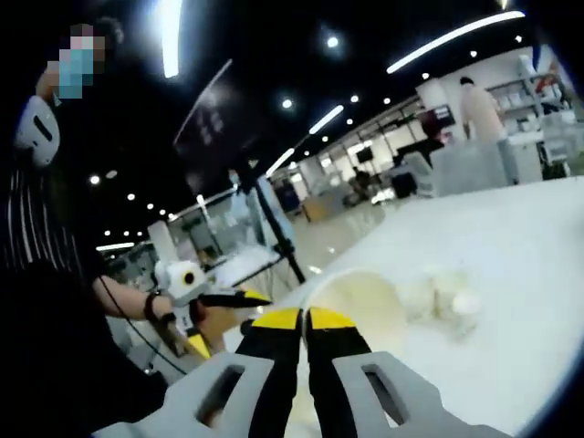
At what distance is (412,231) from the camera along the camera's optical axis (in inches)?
27.93

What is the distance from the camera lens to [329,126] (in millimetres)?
5186

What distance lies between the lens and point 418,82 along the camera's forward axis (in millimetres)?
3257

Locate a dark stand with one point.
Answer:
[274,224]

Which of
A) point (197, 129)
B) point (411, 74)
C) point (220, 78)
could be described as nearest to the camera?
point (220, 78)

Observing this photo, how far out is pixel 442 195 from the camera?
88.7cm

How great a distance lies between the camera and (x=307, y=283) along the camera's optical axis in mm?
716

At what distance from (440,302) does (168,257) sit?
22.250 ft

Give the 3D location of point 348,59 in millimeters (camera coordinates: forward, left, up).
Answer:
(2478, -830, 2905)

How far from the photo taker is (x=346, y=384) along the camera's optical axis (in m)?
0.04

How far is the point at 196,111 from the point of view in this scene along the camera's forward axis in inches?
24.36

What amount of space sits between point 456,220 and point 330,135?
18.350 ft

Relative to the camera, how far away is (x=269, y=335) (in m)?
0.07

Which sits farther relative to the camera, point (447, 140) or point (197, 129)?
point (447, 140)

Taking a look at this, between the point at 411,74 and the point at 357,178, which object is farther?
the point at 357,178

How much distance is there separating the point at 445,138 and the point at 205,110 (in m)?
2.95

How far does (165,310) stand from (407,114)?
5.97 m

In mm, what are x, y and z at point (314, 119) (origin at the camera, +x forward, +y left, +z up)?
(4325, -315, 2562)
